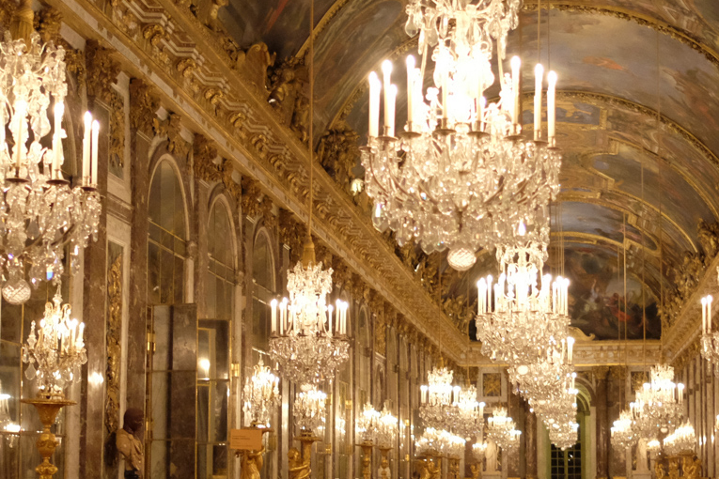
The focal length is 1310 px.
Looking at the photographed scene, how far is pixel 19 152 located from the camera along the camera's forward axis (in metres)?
8.72

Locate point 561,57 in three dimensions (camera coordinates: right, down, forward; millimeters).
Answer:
(4585, -4127, 29720)

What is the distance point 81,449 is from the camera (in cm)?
1405

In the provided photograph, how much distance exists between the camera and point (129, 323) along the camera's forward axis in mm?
15430

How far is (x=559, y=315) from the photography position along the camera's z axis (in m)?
17.4

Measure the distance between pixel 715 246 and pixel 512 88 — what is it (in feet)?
88.4

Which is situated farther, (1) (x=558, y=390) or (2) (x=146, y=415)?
(1) (x=558, y=390)

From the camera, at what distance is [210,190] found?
64.0 feet

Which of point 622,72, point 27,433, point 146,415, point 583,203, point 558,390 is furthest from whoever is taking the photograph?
point 583,203

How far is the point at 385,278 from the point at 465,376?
20957 millimetres

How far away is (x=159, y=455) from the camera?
53.8 feet

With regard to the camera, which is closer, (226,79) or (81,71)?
(81,71)

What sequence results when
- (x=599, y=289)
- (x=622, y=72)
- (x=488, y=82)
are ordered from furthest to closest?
(x=599, y=289), (x=622, y=72), (x=488, y=82)

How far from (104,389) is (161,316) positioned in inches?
78.9

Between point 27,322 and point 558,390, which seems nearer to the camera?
point 27,322

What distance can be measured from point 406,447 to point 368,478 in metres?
10.5

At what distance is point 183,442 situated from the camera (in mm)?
16378

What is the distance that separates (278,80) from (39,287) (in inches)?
366

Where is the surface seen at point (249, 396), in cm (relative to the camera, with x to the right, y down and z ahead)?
(-152, 220, 1845)

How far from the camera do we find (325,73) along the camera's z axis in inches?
964

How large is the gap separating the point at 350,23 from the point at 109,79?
29.9 feet

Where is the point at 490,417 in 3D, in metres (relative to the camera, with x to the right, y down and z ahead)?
(5.42, 7.41, 54.16)

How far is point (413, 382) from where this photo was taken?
41.6 meters
